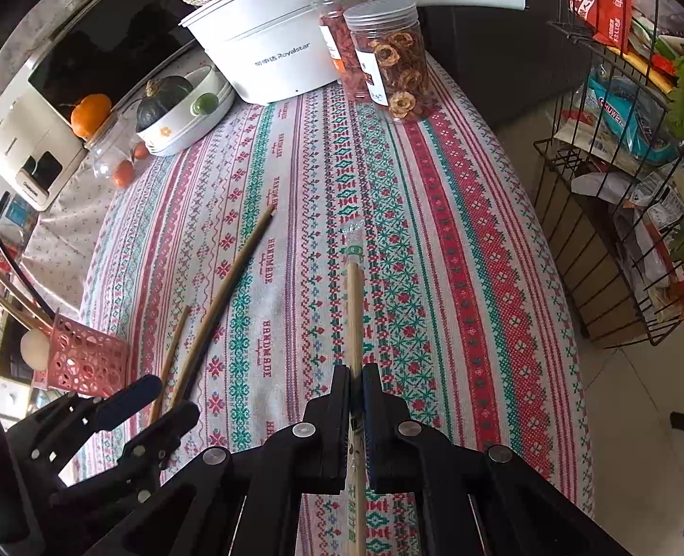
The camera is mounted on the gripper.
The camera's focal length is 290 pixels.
Q: What's the 3D distance the point at (347, 524) to the point at (344, 212)? Answer in a sentence.
A: distance from the point at (347, 524) to the point at (344, 212) is roughly 21.7cm
Q: what depth is the point at (119, 375) at
Answer in a sentence.
A: The picture puts the point at (119, 375) at a depth of 22.5cm.
Q: checking depth order, the point at (293, 429) or the point at (347, 524) nearer the camera? Answer in a sentence.
A: Out of the point at (293, 429) and the point at (347, 524), closest to the camera is the point at (293, 429).
